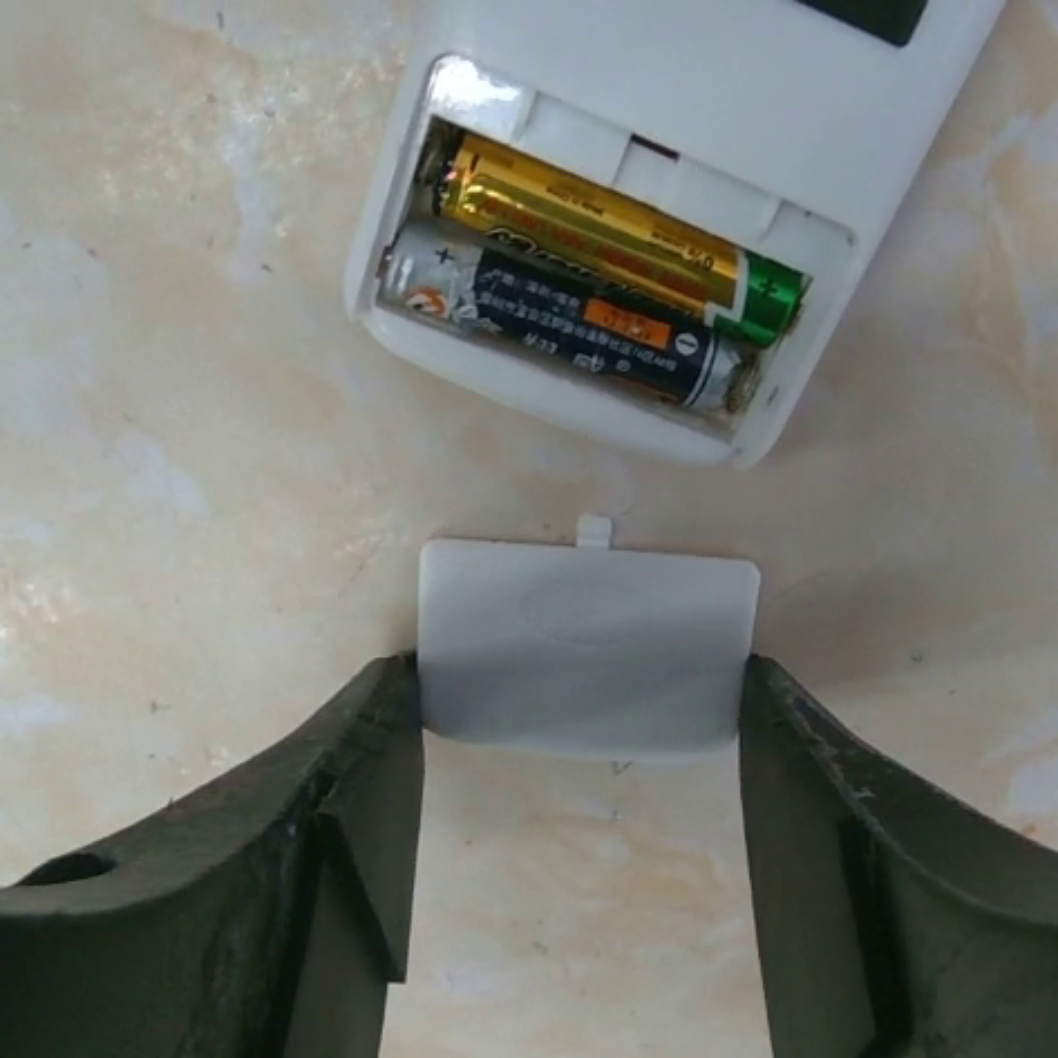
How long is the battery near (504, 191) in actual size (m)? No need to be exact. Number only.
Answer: 0.04
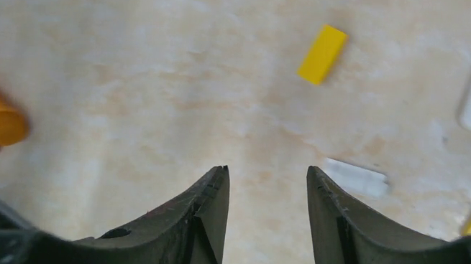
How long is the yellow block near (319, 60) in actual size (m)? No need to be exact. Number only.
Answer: 0.05
